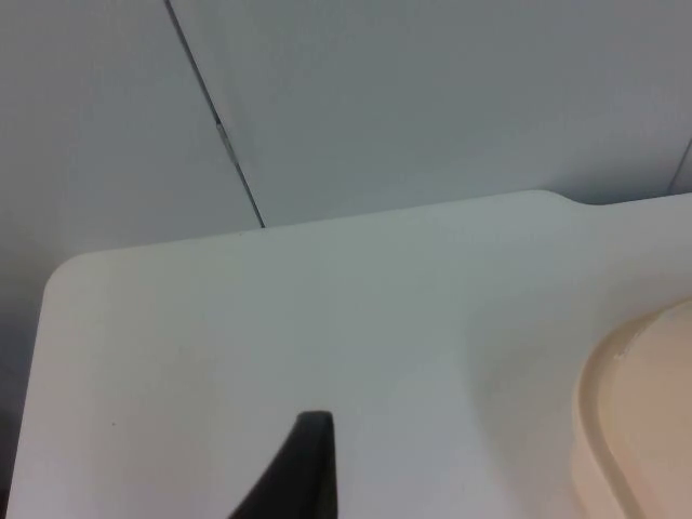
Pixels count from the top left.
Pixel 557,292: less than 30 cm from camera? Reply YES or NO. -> NO
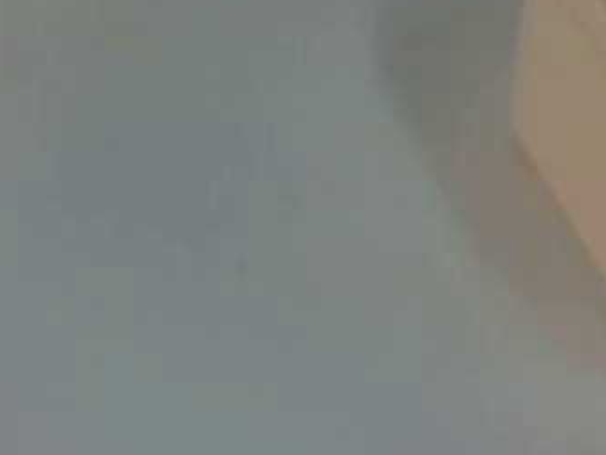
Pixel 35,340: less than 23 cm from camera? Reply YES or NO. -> NO
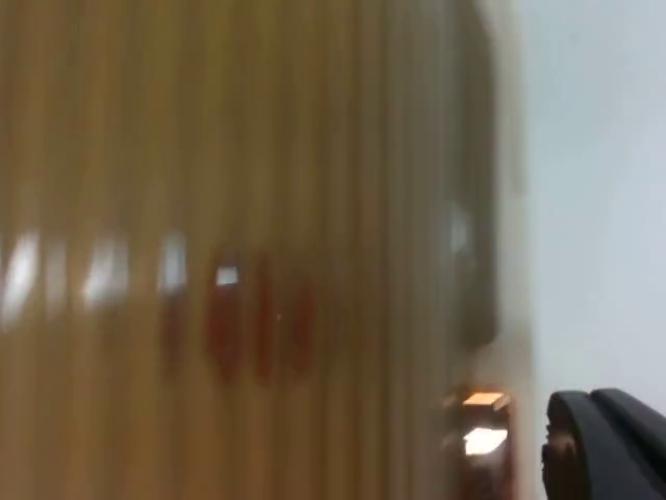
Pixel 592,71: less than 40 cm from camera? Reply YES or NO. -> YES
